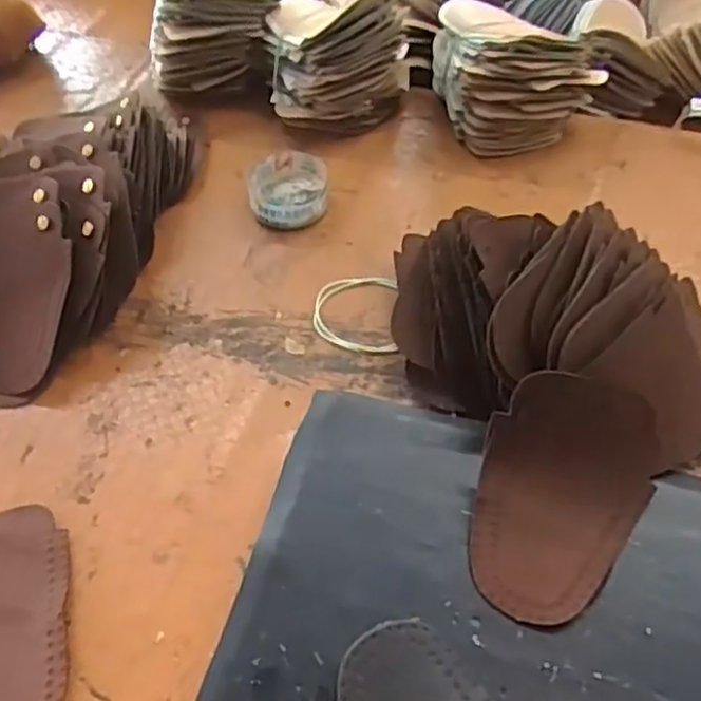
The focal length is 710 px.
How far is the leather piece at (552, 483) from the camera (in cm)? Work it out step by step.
Edges: (557, 370), (557, 625)
Physical size ≈ 13.3 cm
Apparent size = 625 − 370 = 255 px
Depth = focal length × physical size / apparent size = 710 × 13.3 / 255 = 37.0 cm
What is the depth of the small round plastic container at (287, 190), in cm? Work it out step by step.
Edges: (287, 150), (287, 230)
Physical size ≈ 6.6 cm
Apparent size = 230 − 150 = 80 px
Depth = focal length × physical size / apparent size = 710 × 6.6 / 80 = 58.6 cm
